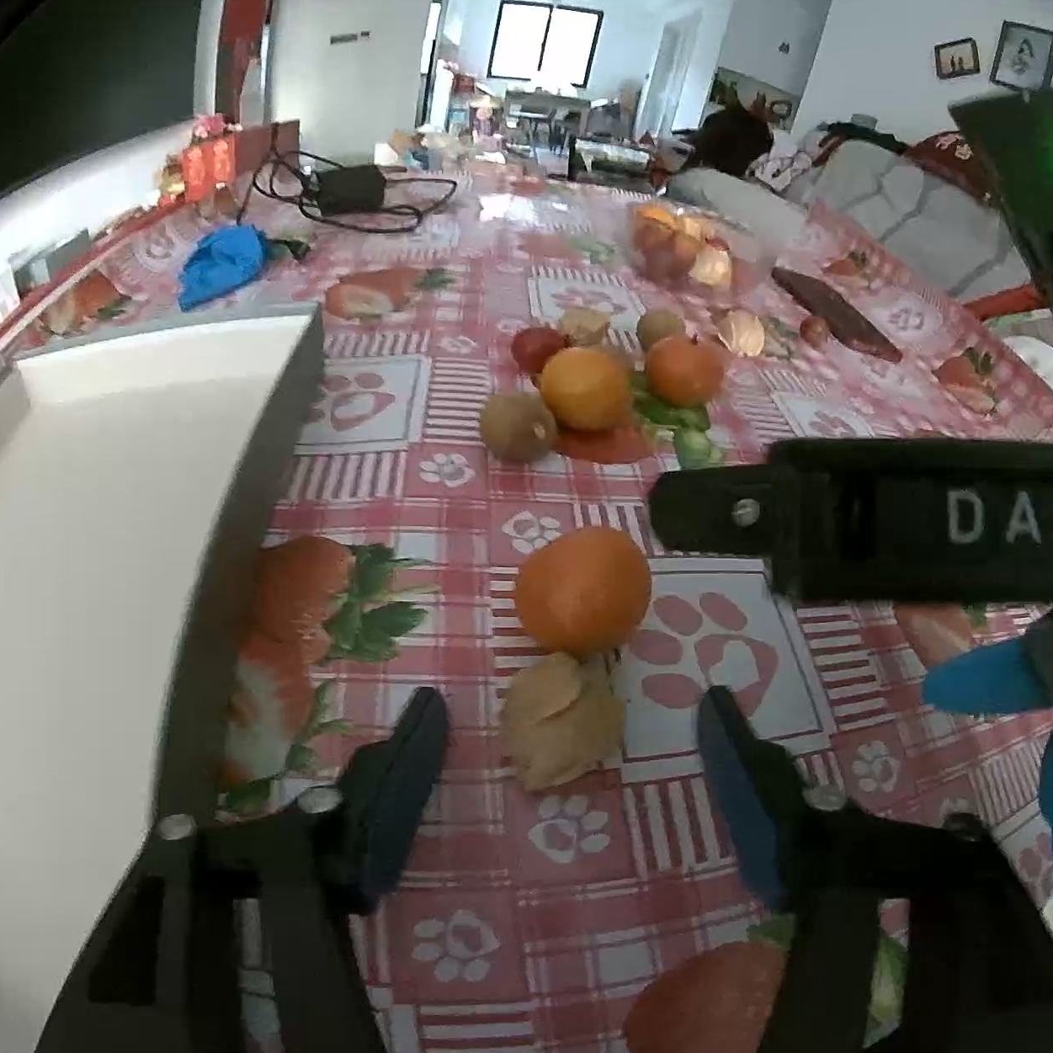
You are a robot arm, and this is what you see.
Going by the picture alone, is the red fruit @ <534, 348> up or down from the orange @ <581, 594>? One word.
up

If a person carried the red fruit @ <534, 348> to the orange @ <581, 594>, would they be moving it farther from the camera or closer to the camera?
closer

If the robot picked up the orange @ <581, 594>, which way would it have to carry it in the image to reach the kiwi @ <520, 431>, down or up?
up

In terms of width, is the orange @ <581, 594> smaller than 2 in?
yes

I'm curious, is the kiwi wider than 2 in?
no

